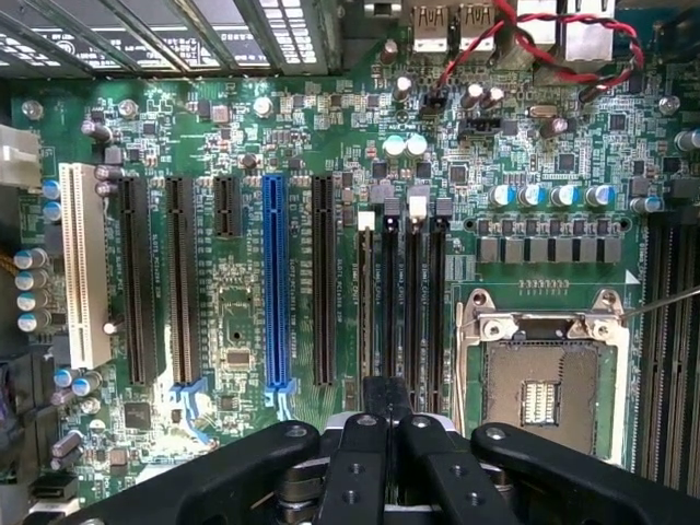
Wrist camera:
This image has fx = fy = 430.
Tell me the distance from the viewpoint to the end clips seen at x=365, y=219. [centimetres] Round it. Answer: about 17 cm
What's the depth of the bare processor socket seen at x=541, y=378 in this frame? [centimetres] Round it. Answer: about 19 cm
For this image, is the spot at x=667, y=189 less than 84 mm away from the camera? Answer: no
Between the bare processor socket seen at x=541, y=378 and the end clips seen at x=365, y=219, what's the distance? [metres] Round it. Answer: about 0.11 m
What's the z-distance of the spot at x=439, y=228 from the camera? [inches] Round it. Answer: about 7 in
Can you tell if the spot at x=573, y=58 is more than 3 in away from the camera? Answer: yes
